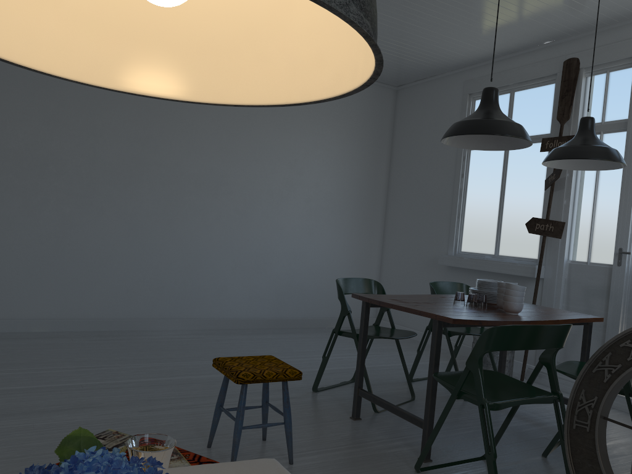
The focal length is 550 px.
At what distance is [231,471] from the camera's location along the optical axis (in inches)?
57.4

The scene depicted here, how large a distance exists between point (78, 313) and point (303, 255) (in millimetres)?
3008

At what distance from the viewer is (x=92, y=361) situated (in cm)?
502

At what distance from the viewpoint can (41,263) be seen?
19.8 feet

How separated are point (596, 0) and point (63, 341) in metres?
6.12

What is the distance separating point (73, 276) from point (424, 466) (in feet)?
15.0

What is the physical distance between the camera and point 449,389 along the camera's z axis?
308 cm

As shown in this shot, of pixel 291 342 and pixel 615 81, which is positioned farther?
pixel 291 342

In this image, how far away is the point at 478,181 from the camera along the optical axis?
6.90 m

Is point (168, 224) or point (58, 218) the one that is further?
point (168, 224)

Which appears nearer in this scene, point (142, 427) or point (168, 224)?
point (142, 427)

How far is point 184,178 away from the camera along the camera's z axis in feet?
22.3

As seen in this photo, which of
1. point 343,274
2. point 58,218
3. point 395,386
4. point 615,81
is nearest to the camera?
point 395,386

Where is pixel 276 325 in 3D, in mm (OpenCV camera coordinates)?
(-541, 1085, 7548)

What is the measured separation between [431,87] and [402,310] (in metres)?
4.96

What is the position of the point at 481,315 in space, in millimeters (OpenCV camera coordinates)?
(1090, 450, 3613)

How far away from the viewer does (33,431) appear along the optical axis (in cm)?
335

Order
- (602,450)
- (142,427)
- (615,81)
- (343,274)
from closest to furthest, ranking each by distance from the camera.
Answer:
(602,450) < (142,427) < (615,81) < (343,274)

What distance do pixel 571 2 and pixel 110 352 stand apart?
18.0 ft

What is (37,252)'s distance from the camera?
6.01m

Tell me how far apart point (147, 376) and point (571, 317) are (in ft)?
11.3

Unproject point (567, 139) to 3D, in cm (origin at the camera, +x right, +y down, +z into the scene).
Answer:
(259, -110, 563)

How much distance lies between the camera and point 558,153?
14.8 ft
